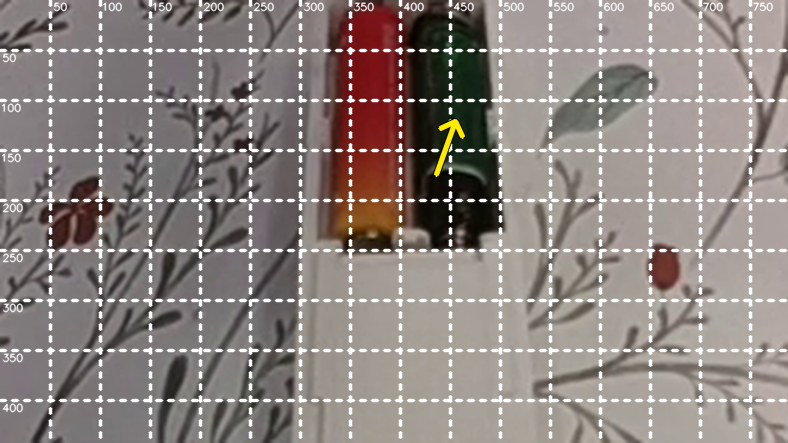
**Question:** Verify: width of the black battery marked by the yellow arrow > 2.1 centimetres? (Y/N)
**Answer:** N.

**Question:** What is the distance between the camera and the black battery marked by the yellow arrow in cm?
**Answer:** 12.8 centimetres.

